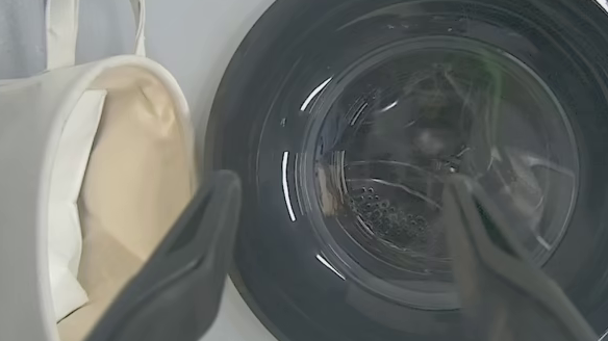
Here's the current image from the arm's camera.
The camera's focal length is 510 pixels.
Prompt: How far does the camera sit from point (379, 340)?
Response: approx. 55.9 centimetres

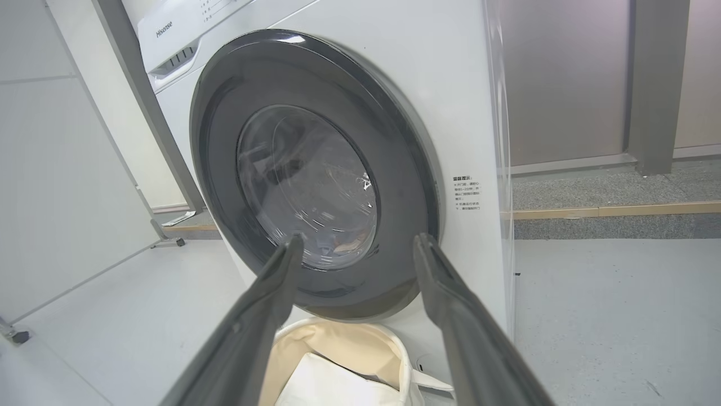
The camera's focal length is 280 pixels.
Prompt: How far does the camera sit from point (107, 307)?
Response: approx. 132.9 centimetres

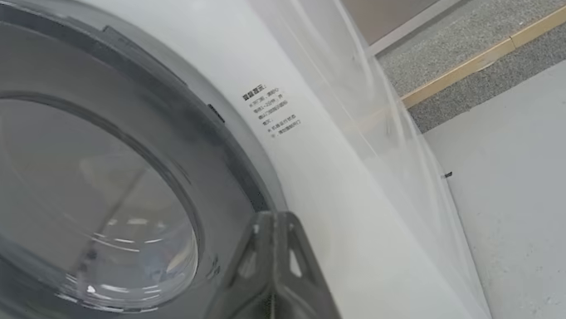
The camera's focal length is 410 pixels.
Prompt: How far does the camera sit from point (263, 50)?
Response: approx. 31.9 centimetres

